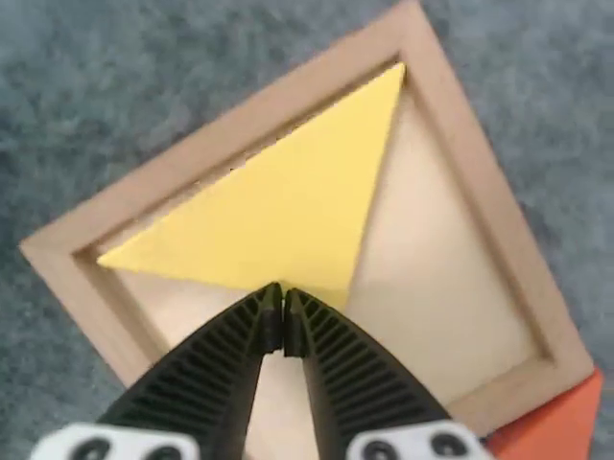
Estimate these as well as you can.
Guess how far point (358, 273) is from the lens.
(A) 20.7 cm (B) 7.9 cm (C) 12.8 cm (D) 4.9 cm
C
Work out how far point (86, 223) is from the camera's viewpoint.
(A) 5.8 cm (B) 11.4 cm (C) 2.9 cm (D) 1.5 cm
B
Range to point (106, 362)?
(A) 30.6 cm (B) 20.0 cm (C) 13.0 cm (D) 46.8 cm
C
